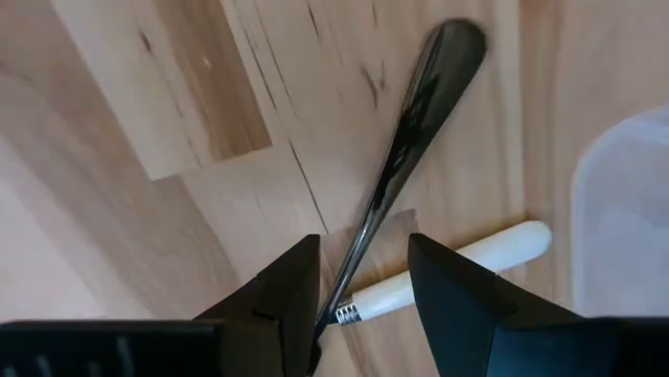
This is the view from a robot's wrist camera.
Is the white-handled fork near (510, 246) sitting left or right of the fingertips? Pretty sure it's right.
Please report the distance between the lens and the dark all-metal fork near (402, 157). Around 11.6 cm.
Tell me the sideways offset of the dark all-metal fork near (402, 157) relative to the end effector. Something like 1.2 cm to the right.
For the gripper to line up with the dark all-metal fork near (402, 157), what vertical move in the end effector's frame is needed? I'd say 2.7 cm up.
How much approach distance remains between the fingertips and the white-handled fork near (510, 246)? Roughly 2.5 cm ahead of the tips.
